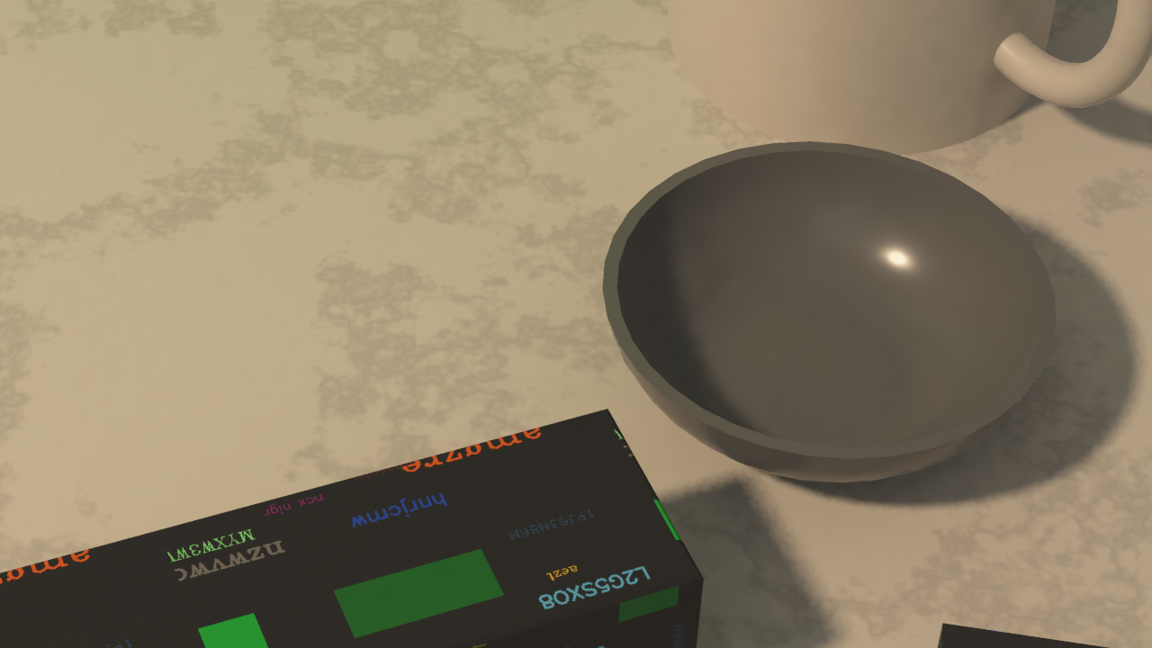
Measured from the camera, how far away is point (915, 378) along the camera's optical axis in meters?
0.598

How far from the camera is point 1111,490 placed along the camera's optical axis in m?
0.583

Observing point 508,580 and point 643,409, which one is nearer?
point 508,580

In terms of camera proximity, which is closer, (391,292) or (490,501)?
(490,501)

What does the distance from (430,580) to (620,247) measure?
10.7 cm

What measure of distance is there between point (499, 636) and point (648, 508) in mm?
40

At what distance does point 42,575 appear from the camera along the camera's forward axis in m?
0.505

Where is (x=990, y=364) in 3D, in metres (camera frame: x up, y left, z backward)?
(-0.009, -0.086, -0.591)

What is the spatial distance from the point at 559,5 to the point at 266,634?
237mm

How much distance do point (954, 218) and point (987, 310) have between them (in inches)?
0.88

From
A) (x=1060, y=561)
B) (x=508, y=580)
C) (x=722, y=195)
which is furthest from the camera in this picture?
(x=722, y=195)

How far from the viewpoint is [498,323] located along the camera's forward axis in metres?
0.610

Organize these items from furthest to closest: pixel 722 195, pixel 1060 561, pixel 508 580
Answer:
pixel 722 195, pixel 1060 561, pixel 508 580

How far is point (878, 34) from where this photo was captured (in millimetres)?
629

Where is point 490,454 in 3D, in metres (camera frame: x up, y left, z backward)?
(-0.024, 0.016, -0.530)

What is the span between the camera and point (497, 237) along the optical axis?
24.79 inches

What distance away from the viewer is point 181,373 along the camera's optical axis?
1.957ft

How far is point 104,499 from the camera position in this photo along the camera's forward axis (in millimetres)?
571

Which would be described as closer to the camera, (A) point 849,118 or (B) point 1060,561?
(B) point 1060,561

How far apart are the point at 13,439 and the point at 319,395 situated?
2.49 inches

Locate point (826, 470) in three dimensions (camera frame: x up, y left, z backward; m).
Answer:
(-0.028, -0.049, -0.553)

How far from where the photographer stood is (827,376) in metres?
0.597

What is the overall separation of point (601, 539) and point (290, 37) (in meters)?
0.206
